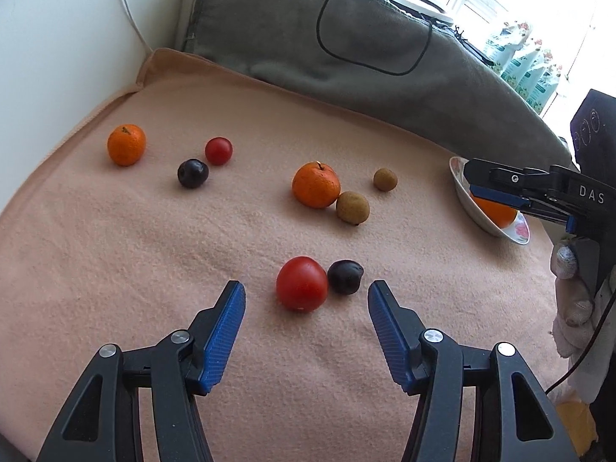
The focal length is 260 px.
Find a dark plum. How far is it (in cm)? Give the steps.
Pixel: (345, 276)
Edge pixels: (339, 294), (349, 259)
Span in the image = √((349 - 339)² + (294 - 259)²) = 36 px
True span ≈ 2.4 cm
Distance = focal length × true span / span in the image = 260 × 2.4 / 36 = 17.3 cm
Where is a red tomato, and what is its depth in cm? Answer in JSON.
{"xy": [301, 289], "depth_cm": 14.1}
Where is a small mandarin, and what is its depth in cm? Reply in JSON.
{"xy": [126, 144], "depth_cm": 17.0}
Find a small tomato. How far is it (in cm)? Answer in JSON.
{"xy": [218, 151], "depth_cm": 21.0}
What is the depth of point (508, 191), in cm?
13.4
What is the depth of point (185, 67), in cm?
28.6
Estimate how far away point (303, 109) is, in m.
0.342
